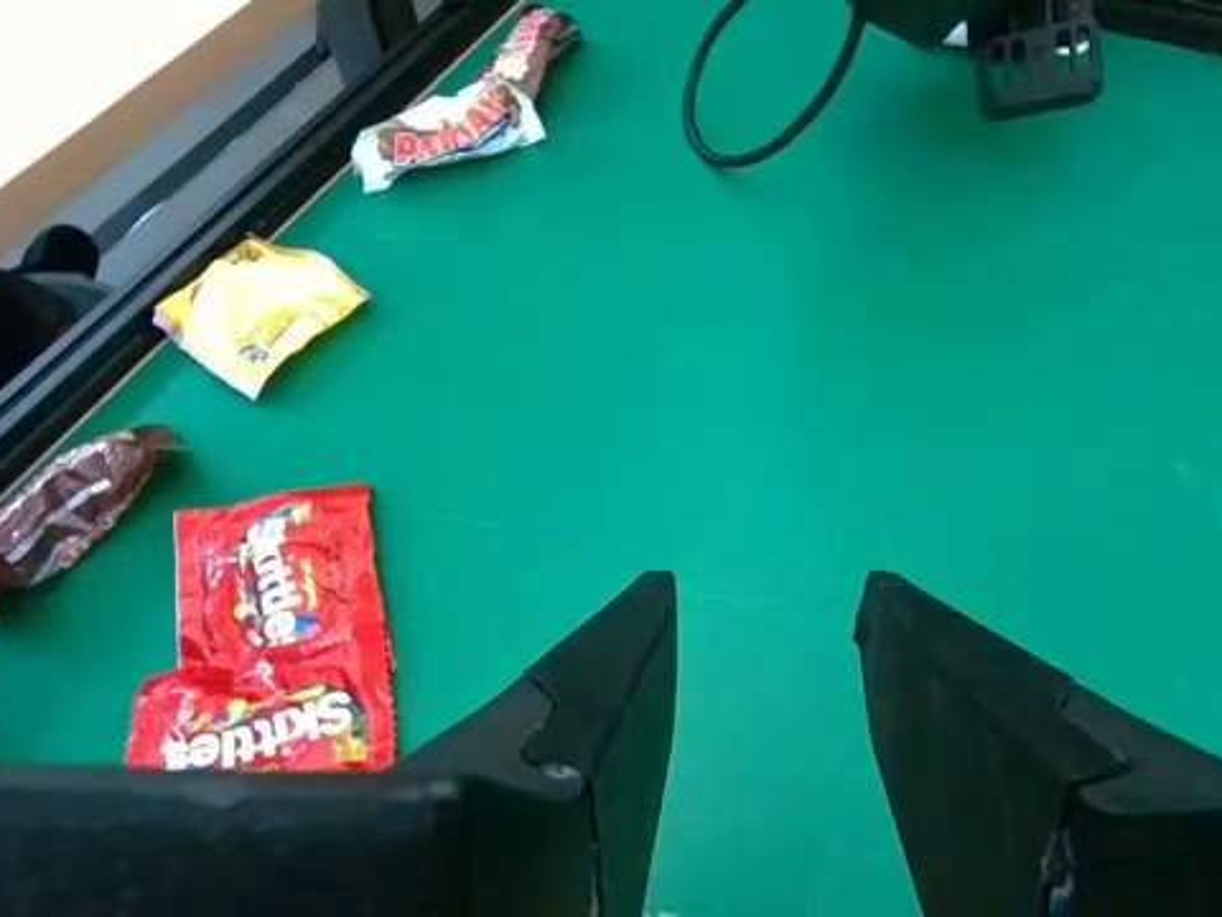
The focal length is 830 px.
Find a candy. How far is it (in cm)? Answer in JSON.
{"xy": [59, 513], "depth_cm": 29.9}
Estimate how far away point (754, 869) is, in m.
0.250
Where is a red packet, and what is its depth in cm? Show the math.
Location: (281, 597)
Endpoints: (177, 592), (376, 567)
Size in the image = sqrt((376 - 177)^2 + (592 - 567)^2) = 201 px
True size: about 7.2 cm
Depth = focal length * true size / size in the image = 830 * 7.2 / 201 = 29.7 cm
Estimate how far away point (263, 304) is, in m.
0.364
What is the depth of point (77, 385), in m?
0.349
